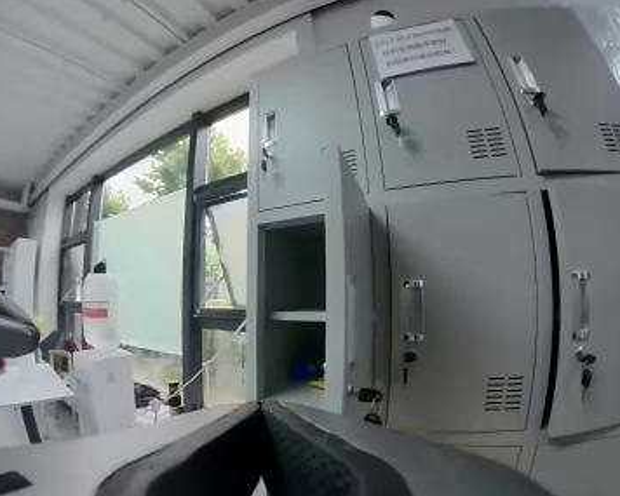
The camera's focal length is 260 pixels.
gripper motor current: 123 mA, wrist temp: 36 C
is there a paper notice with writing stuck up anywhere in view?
Yes, there is.

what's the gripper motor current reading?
The gripper motor current is 123 mA.

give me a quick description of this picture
A wrist-camera view of grey metal lockers with keys in their locks, one of them open with a shelf inside, next to tall windows and with dark gripper fingers at the bottom.

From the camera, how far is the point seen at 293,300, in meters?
0.70 meters

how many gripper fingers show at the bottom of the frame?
There are two gripper fingers.

